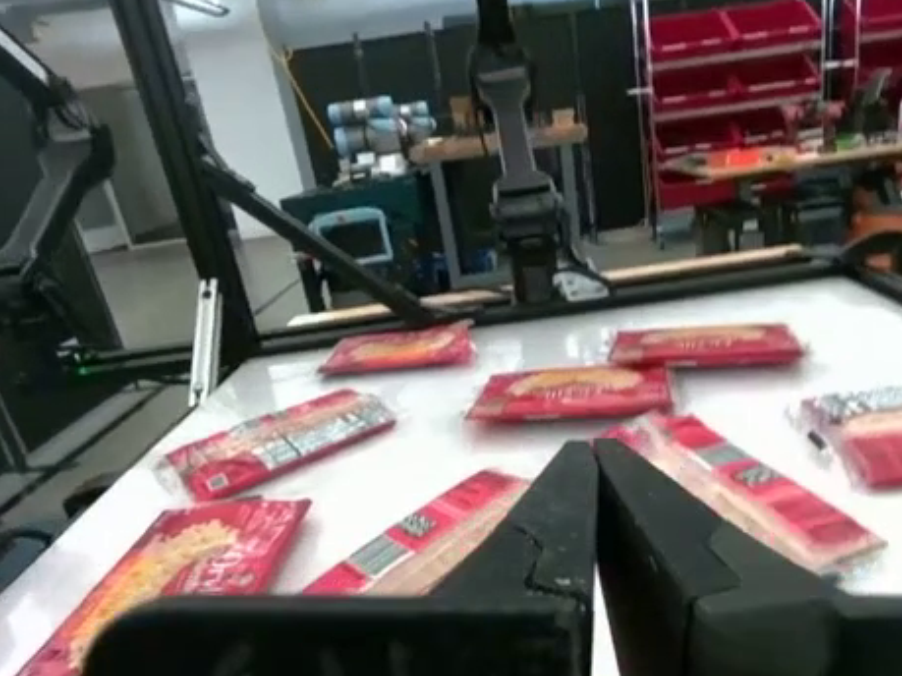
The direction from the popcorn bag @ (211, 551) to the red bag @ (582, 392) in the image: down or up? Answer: up
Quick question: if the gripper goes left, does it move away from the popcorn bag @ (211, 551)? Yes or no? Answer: no
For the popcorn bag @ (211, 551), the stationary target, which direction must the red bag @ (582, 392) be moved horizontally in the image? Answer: left
